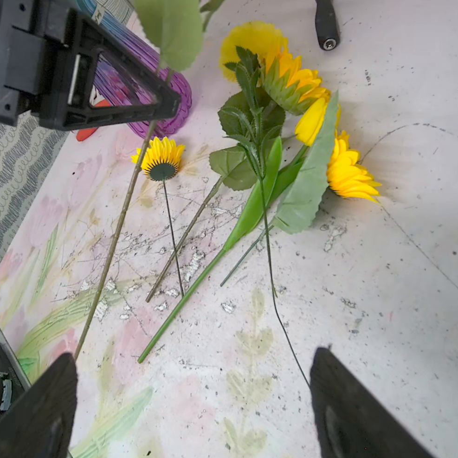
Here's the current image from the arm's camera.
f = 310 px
### Which side of the image centre is crowded by the small sunflower seen at (160, 160), left or right?
Left

### Putting the screwdriver seen at (326, 15) into the spot the small sunflower seen at (160, 160) currently occupies means moving it which way in the image, left or right?
Left

### If the arm reached for the image centre instead of the screwdriver seen at (326, 15), which way would it need to shift to reach the screwdriver seen at (326, 15), right or left?
Right

